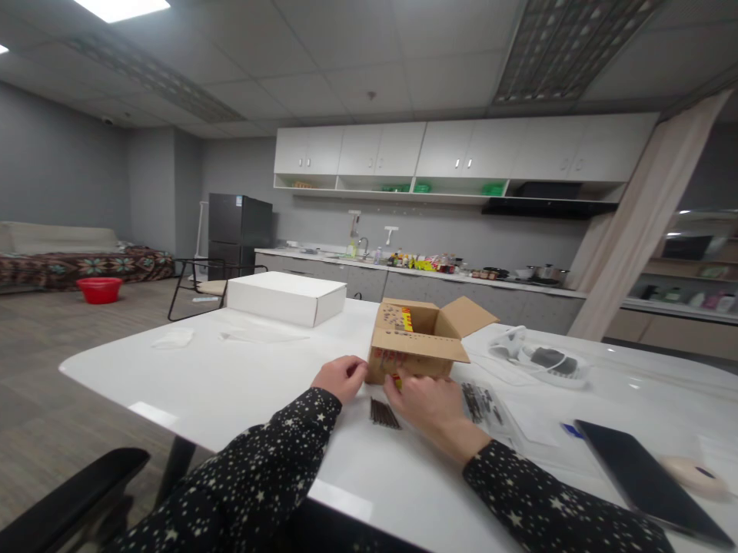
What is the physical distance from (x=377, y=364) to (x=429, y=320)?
0.814 feet

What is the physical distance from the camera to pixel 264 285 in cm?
76.2

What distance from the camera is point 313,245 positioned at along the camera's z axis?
317.9cm

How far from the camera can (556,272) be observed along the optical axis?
8.147 feet

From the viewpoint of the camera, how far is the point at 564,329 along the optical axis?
2.246m

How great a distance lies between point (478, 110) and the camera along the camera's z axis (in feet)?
6.682

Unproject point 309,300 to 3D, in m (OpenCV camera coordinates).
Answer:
(-0.177, 0.093, 0.696)

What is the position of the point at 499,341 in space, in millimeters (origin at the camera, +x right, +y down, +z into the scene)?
(380, 254, 721)

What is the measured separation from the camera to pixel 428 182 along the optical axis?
2.503 meters

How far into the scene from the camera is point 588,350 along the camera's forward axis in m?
0.767

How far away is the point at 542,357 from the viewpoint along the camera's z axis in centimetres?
59.5

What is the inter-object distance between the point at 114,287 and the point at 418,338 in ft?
11.494

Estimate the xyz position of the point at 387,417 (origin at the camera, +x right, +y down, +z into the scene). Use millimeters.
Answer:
(29, 301, 382)

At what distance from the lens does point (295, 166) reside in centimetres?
272.9
